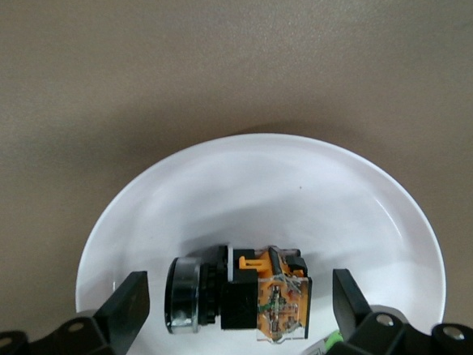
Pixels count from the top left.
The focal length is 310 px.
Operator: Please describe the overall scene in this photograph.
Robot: A round, white, glossy dish rests on a plain brownish surface and holds a component with a black cylindrical end and a transparent and orange section. Two black gripper fingers extend into view from the lower left and lower right. A small part of something green and white is visible beside the right finger.
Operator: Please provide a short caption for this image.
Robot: A black and orange electrical-looking component lies between two gripper fingers.
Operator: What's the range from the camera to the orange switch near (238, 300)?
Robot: Around 142 mm.
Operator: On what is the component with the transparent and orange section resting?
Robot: On the white dish
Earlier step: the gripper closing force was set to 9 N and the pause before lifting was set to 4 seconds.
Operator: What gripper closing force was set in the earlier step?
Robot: 9 N
